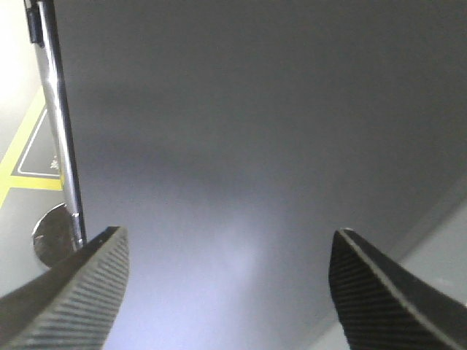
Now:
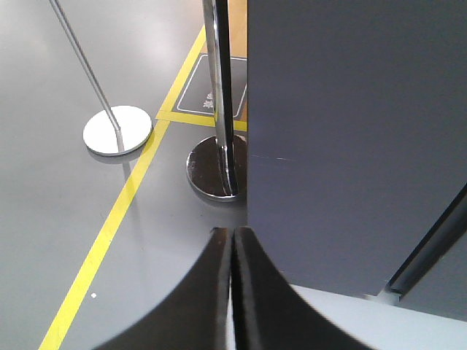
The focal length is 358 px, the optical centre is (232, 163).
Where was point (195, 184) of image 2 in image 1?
[44, 262]
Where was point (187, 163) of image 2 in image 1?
[34, 238]
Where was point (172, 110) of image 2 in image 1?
[12, 174]
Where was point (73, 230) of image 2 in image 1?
out of view
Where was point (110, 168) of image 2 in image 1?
out of view
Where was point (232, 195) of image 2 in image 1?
hidden
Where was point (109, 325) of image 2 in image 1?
out of view
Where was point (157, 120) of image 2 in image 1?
out of view
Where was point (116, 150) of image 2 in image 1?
out of view
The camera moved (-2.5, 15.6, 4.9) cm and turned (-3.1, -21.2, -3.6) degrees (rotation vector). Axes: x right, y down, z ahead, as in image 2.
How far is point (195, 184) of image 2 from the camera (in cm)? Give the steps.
Match in image 1: (44, 262)
Lens distortion: small
With the camera's turn undone = (44, 262) rotated by (3.1, 21.2, 3.6) degrees = (188, 225)
Shift in y = 225 − 184 = 41 px
Pixels from centre = 225 − 163 = 62 px
Depth = (focal length × move down − pixels from centre × move ahead) / shift = (358 × 15.6 − 62 × 4.9) / 41 = (5584.8 − 303.8) / 41 = 5281 / 41 = 128.8 cm
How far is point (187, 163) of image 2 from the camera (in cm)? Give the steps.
Match in image 1: (34, 238)
Lens distortion: small
With the camera's turn undone = (34, 238) rotated by (3.1, 21.2, 3.6) degrees = (181, 203)
Shift in y = 203 − 163 = 40 px
Pixels from centre = 203 − 163 = 40 px
Depth = (focal length × move down − pixels from centre × move ahead) / shift = (358 × 15.6 − 40 × 4.9) / 40 = (5584.8 − 196) / 40 = 5388.8 / 40 = 134.7 cm
